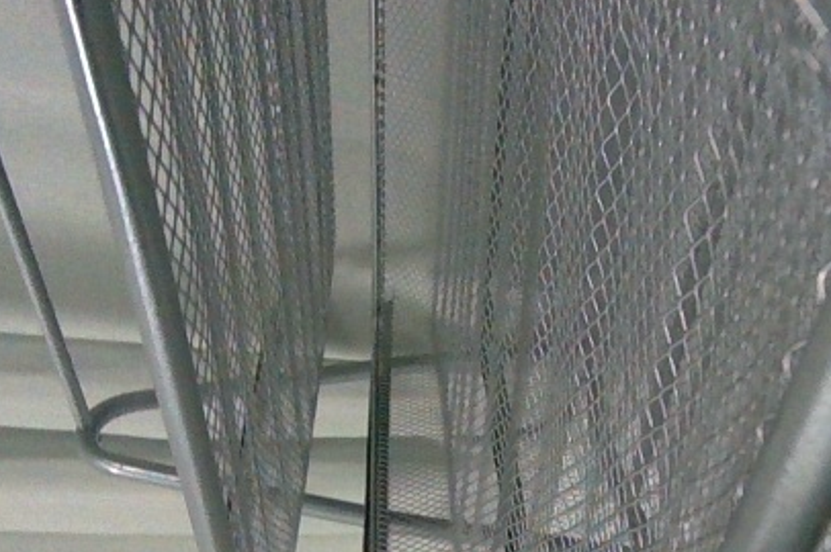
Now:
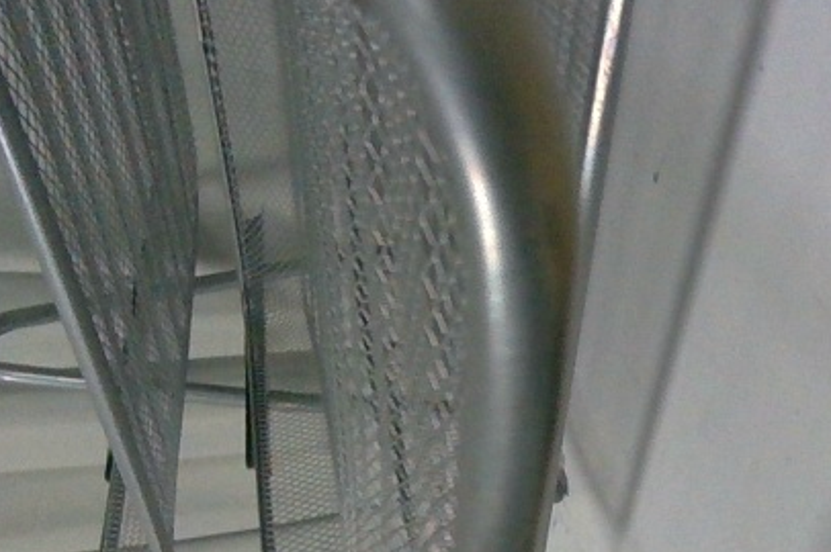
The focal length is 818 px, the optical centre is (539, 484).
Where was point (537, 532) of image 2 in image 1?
moved
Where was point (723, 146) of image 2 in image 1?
out of view
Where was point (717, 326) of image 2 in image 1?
out of view
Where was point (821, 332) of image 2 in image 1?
out of view
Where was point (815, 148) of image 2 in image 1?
out of view
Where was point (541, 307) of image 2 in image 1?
moved
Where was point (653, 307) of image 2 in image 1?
out of view
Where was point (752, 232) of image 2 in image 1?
out of view
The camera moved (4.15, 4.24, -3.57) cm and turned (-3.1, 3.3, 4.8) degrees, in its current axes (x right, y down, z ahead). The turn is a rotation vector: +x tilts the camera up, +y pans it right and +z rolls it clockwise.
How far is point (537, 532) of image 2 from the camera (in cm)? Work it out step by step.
Match in image 1: it moved, so can't triangulate
Estimated depth ≈ 7.6 cm
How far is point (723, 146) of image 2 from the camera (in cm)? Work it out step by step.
Match in image 1: out of view, so can't triangulate
Estimated depth ≈ 18.0 cm
